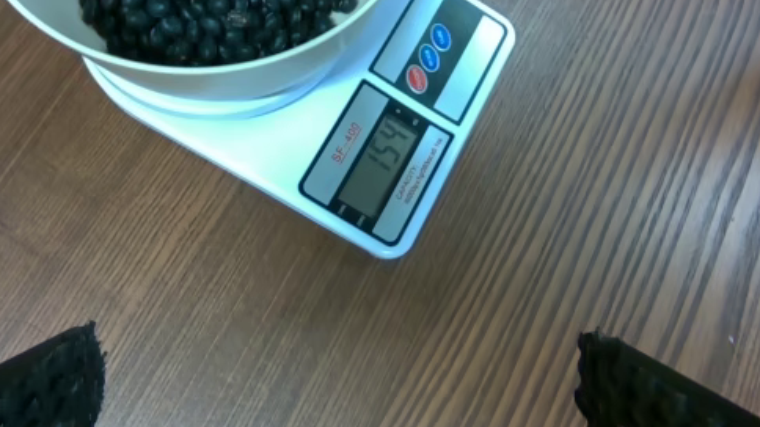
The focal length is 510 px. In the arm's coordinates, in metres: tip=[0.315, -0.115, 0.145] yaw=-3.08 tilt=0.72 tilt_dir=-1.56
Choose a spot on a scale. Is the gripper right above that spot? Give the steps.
Scale: at (344, 145)
Spot straight below the gripper: (333, 331)
Gap right in the image ≈ 0.003 m
Gap up in the image ≈ 0.090 m
Image right, in the arm's axes = (cos(yaw), sin(yaw)) = (cos(-3.08), sin(-3.08)) = (-0.998, -0.062)
Image up, in the arm's axes = (-sin(yaw), cos(yaw)) = (0.062, -0.998)
Move = gap right · image right + gap up · image up = 0.003 · (-0.998, -0.062) + 0.090 · (0.062, -0.998) = (0.003, -0.090) m
Target = tip + move = (0.315, -0.115) + (0.003, -0.090) = (0.318, -0.205) m
Distance to move = √(0.003² + (-0.090)²) = 0.090 m
Lined up (within 0.02 m)? 0.090 ≥ 0.02, so no
